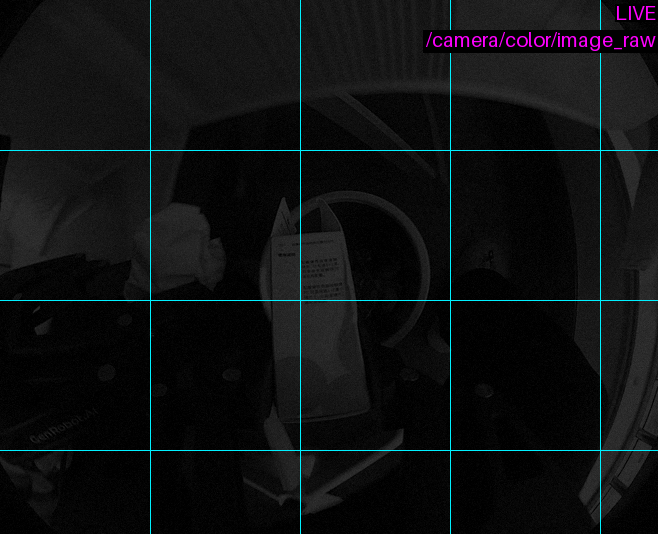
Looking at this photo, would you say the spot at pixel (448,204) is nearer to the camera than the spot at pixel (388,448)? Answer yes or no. no
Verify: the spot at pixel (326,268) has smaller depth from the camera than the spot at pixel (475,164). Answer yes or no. yes
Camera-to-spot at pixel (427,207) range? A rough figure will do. approximately 55 cm
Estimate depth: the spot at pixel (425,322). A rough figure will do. approximately 51 cm
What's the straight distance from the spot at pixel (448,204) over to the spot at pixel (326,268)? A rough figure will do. approximately 55 cm
